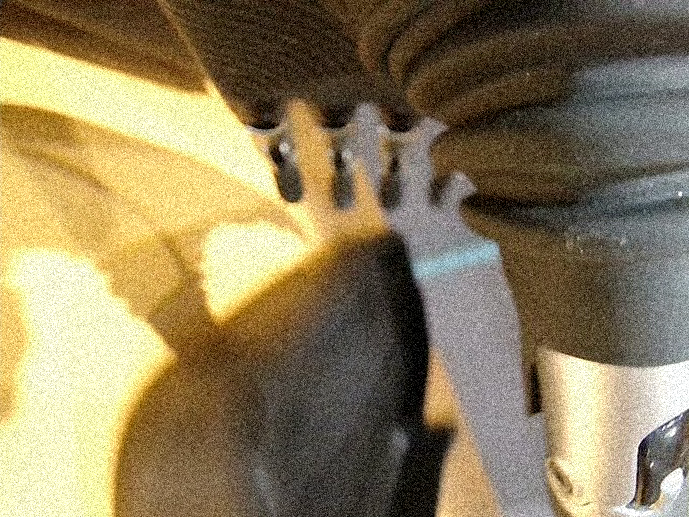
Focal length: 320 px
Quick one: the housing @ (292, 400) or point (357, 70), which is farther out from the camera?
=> The housing @ (292, 400).
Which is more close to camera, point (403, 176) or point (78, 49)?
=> Point (78, 49).
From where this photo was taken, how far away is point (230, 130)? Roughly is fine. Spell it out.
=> Eighteen centimetres.
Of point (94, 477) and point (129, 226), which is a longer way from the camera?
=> Point (129, 226).
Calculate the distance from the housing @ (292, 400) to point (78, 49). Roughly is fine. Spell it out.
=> Sixteen centimetres.
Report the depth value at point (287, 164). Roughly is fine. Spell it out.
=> Fourteen centimetres.
